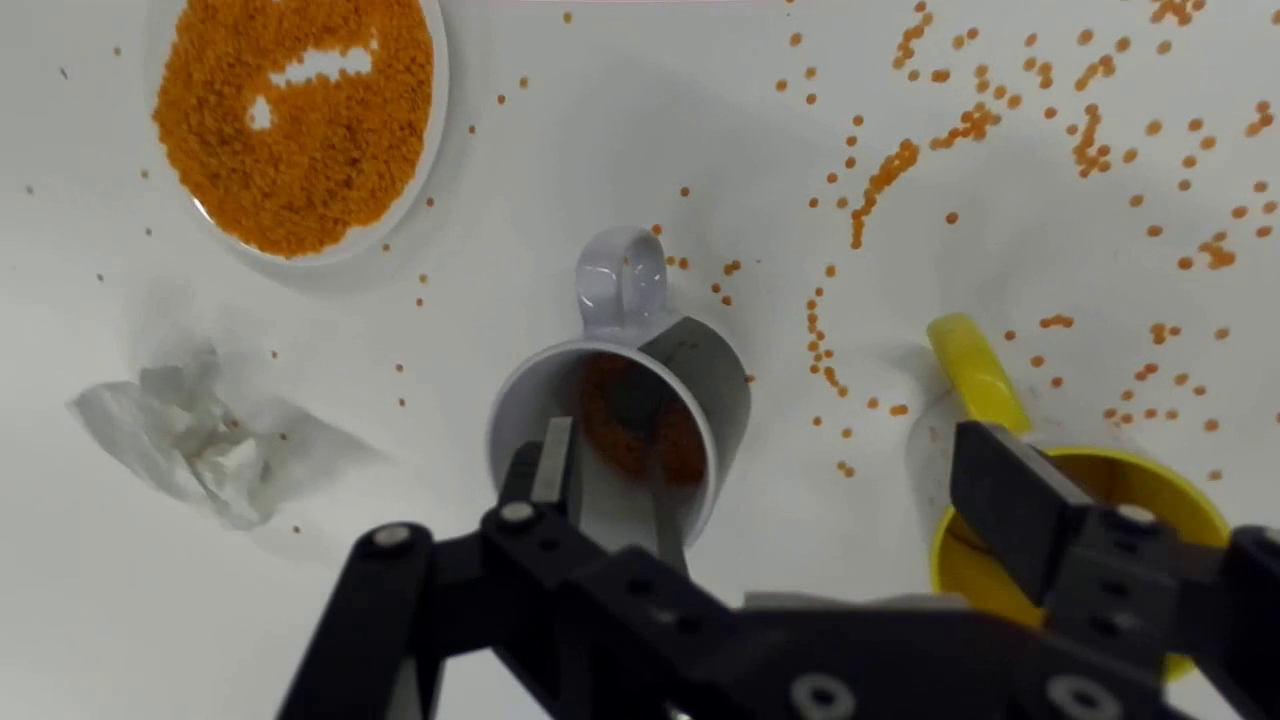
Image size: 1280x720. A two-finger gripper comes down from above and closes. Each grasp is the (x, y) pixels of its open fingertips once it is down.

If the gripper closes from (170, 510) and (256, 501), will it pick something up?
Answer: No

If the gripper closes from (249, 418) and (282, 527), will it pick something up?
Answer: Yes

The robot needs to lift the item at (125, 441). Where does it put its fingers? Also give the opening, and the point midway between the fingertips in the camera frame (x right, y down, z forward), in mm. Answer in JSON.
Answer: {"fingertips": [[237, 419], [265, 532]], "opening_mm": 72, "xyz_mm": [-231, 72, 418]}

